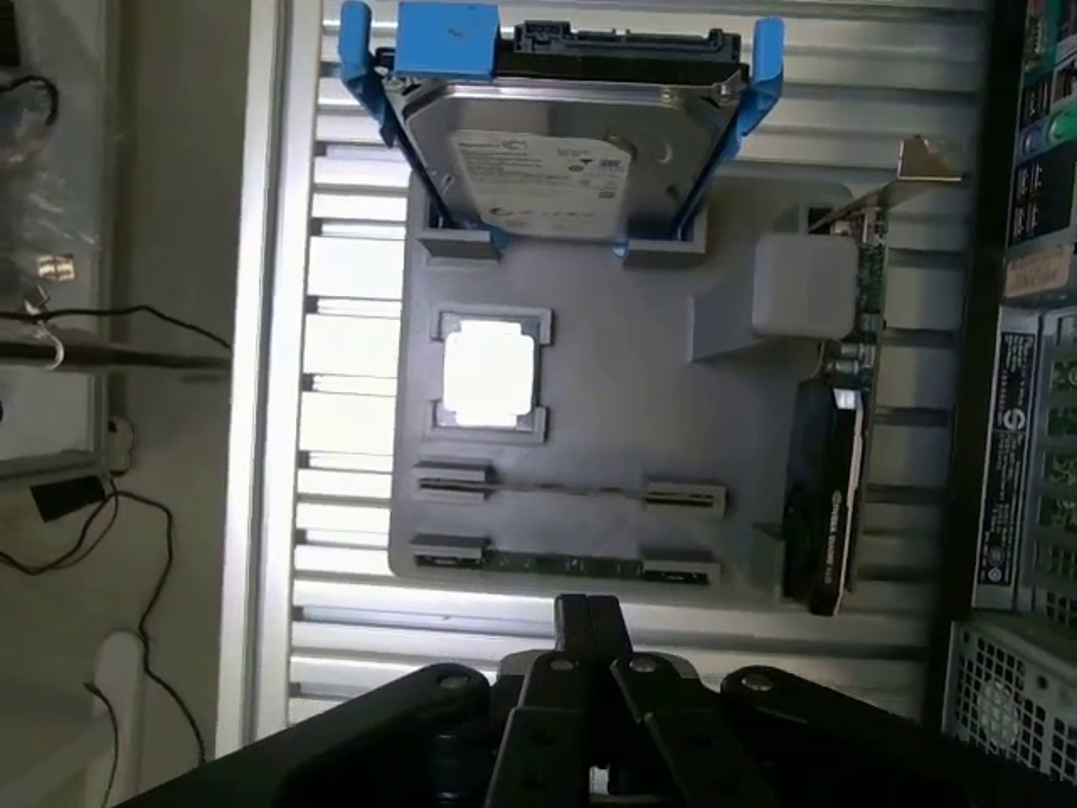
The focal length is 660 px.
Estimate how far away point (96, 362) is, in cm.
46.1
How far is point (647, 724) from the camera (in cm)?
8.7
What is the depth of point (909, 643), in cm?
33.0
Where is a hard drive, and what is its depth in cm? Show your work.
Position in the image: (551, 130)
Endpoints: (374, 116), (747, 133)
Span in pixels = √((747 − 374)² + (133 − 116)²) = 373 px
Physical span ≈ 11.1 cm
Distance from the camera = focal length × physical span ÷ span in pixels = 660 × 11.1 ÷ 373 = 19.6 cm
